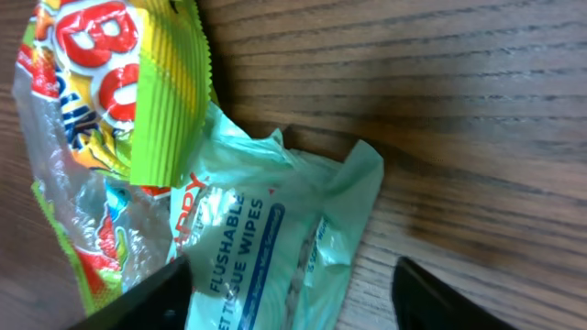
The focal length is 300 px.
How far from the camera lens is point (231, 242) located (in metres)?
0.094

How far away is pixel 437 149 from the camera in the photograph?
4.08 inches

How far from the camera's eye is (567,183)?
0.091m

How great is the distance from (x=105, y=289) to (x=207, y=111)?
0.102 meters

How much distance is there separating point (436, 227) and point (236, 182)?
0.074 metres

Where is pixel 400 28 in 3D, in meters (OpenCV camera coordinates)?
(0.038, -0.047, 0.102)

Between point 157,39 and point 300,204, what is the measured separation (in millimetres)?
71

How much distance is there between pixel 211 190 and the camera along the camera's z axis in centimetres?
9.8

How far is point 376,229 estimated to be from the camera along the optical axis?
4.59 inches

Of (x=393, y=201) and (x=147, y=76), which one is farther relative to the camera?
(x=393, y=201)

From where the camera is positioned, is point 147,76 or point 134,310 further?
point 147,76

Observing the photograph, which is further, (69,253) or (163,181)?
(69,253)

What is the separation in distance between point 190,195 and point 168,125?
2.4cm

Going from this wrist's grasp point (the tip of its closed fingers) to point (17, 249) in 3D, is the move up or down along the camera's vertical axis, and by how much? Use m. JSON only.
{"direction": "down", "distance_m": 0.032}

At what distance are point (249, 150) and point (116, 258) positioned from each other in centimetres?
7.9

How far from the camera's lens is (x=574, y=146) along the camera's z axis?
89 millimetres

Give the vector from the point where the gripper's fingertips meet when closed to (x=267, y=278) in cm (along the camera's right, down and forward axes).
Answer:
(-0.7, 0.1, -0.1)

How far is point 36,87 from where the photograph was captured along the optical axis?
0.111m

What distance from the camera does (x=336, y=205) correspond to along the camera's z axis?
106 millimetres

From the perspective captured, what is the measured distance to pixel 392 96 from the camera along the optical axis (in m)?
0.107

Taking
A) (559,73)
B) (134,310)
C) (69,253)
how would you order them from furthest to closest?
(69,253) → (559,73) → (134,310)

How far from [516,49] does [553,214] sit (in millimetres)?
53

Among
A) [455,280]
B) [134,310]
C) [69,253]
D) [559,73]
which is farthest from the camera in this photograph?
[69,253]

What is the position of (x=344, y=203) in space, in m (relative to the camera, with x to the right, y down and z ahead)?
(0.019, 0.014, 0.107)

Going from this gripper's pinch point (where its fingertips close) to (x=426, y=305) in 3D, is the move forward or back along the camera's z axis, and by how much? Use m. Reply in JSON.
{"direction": "back", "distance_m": 0.023}

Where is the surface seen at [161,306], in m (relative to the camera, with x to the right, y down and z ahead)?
(-0.032, 0.036, 0.074)

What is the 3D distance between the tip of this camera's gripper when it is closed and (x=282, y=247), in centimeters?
0.8
